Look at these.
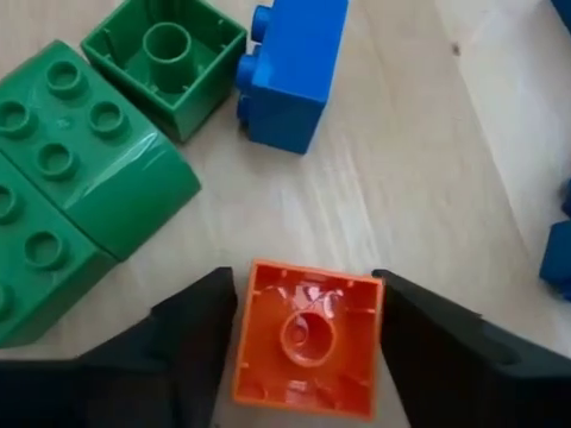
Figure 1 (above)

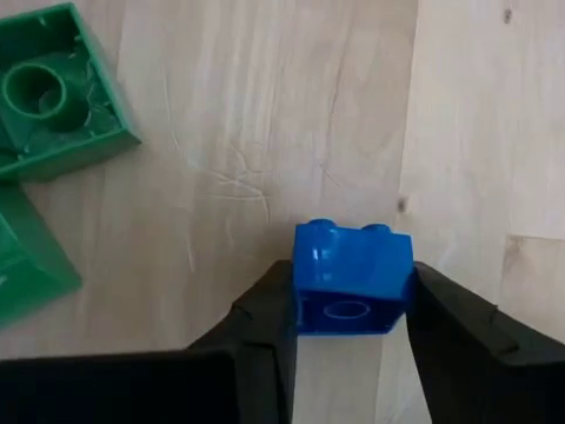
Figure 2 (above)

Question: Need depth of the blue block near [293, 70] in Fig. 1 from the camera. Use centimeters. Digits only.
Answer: 9.1

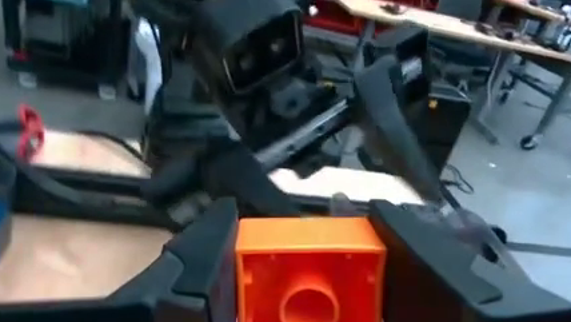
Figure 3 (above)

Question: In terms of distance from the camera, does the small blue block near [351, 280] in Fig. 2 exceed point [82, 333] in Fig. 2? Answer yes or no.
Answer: No.

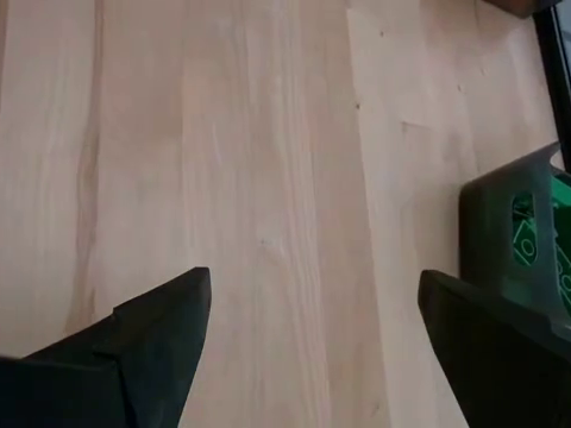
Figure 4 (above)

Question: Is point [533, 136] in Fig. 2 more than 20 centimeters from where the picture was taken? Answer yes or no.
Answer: No.

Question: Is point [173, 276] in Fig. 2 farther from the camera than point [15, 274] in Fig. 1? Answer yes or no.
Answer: Yes.

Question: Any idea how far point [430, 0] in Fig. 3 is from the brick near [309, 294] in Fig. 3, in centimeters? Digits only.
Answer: 409.0

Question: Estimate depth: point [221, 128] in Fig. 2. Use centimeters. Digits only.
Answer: 12.1

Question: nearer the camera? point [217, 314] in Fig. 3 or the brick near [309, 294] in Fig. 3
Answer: point [217, 314] in Fig. 3

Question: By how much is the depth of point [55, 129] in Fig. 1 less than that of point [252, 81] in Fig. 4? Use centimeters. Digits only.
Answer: 18.2

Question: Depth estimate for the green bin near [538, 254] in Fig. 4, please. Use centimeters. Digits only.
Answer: 27.4

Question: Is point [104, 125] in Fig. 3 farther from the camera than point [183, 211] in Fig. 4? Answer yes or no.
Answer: Yes.

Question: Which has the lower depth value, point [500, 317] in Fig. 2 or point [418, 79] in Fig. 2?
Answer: point [500, 317] in Fig. 2

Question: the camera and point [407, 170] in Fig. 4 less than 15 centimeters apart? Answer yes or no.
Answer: No.

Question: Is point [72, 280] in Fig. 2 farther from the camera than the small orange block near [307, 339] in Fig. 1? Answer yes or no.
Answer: Yes.

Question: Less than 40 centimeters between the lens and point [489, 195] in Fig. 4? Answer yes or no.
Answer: Yes.

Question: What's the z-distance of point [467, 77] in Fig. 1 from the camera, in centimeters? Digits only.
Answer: 13.3

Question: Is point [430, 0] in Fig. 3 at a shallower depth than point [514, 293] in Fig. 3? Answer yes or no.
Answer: No.

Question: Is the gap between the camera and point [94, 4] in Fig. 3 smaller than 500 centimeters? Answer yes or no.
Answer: Yes.

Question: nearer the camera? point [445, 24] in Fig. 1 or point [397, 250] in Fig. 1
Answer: point [397, 250] in Fig. 1

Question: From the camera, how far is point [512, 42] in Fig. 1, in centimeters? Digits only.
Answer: 13.9

